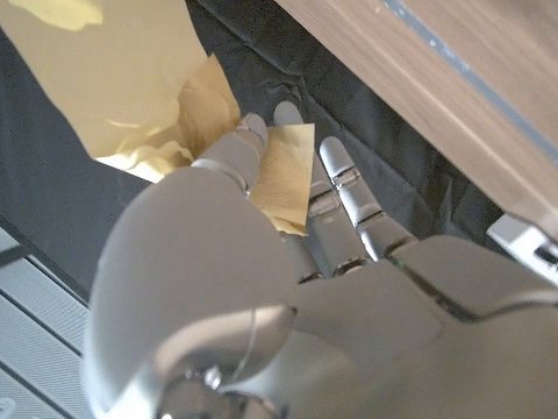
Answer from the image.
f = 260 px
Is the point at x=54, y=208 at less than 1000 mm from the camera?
yep
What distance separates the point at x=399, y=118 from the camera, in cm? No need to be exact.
~52 cm
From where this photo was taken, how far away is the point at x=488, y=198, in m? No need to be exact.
~0.53 m
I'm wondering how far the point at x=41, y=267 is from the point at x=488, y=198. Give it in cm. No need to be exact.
~193 cm
